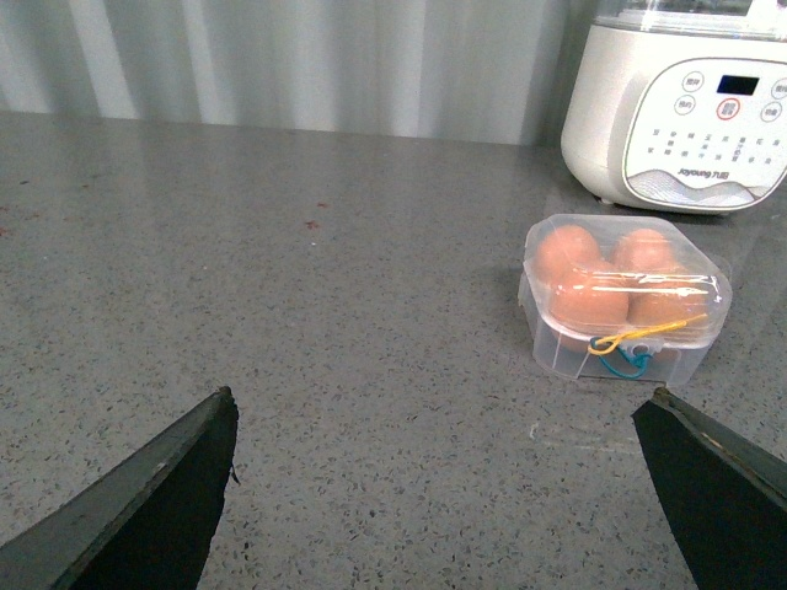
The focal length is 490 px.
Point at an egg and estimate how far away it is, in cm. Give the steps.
Location: (569, 246)
Edge pixels: (535, 269), (592, 234)
Size in the image = √((592 - 535)² + (269 - 234)²) = 67 px
Actual size ≈ 4.2 cm
Distance = focal length · actual size / size in the image = 490 · 4.2 / 67 = 30.7 cm
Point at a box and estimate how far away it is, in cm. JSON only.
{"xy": [624, 300], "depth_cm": 26.2}
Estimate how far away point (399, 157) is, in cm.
64.9
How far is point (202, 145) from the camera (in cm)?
66.6
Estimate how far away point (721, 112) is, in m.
0.427
